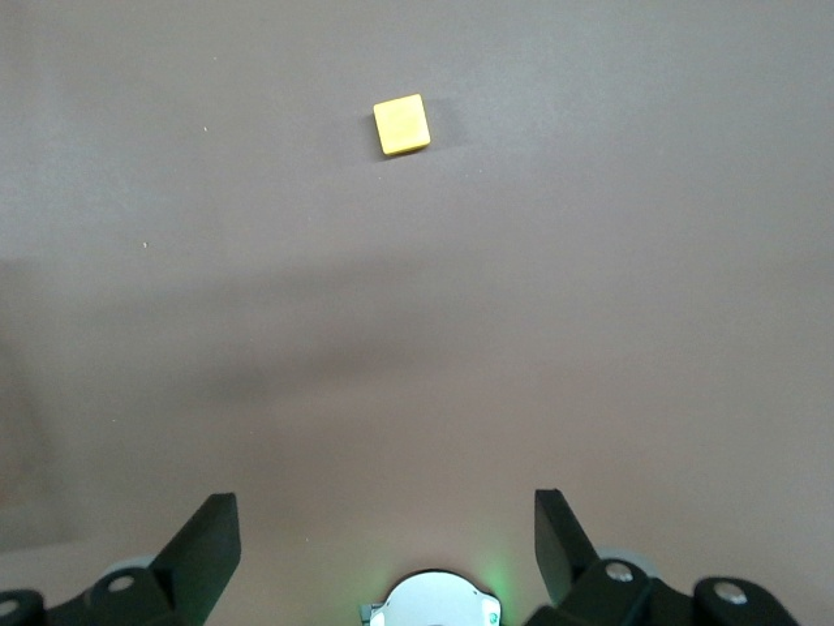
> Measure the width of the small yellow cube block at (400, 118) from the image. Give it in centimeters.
4.9cm
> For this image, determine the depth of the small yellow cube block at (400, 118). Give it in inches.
20.2in
